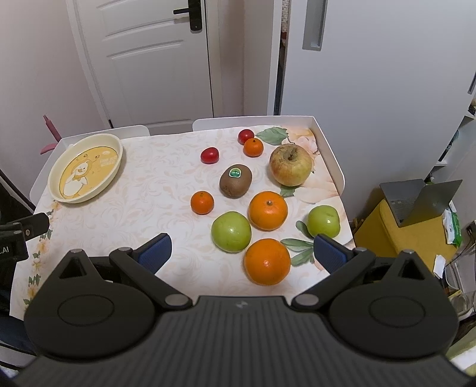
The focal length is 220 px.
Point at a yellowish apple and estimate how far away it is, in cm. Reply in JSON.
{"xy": [290, 165], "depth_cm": 35.0}
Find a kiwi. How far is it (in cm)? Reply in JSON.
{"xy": [236, 181], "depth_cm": 35.5}
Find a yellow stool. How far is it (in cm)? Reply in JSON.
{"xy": [374, 226], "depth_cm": 80.2}
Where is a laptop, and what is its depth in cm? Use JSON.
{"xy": [422, 201], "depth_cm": 57.8}
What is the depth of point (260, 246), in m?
0.27
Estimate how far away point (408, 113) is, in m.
0.56
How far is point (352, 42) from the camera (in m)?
0.40
